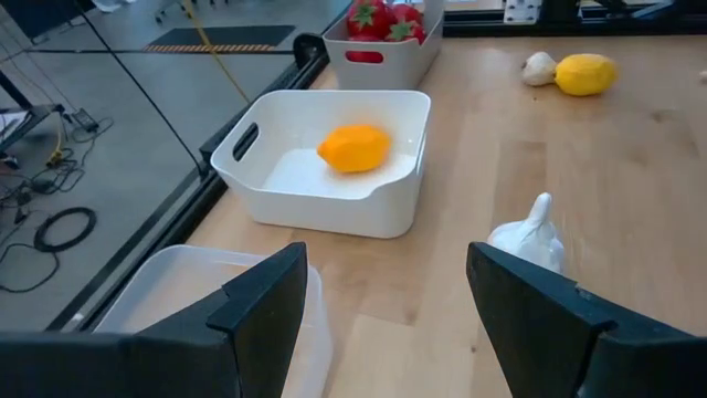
* **true length of the orange-yellow lemon:** 3.2 inches
* **the orange-yellow lemon span across:** 2.0 inches
